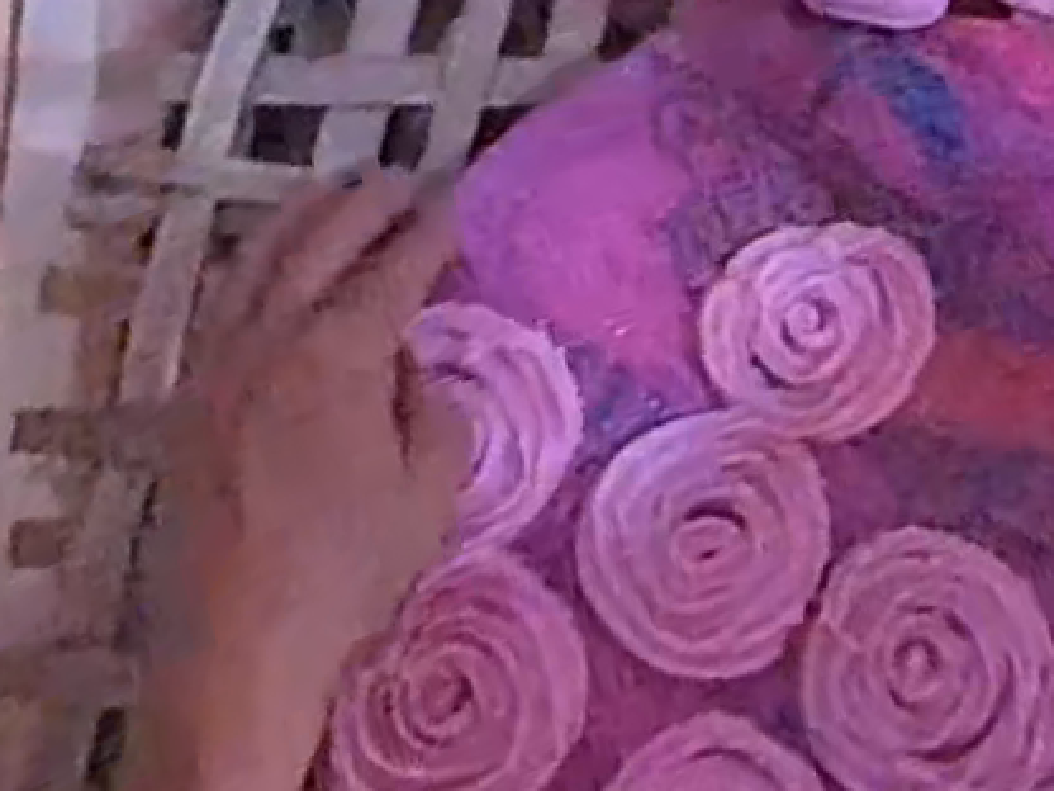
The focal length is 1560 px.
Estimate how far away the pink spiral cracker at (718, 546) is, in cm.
47.2
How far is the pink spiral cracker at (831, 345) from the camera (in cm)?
50.4
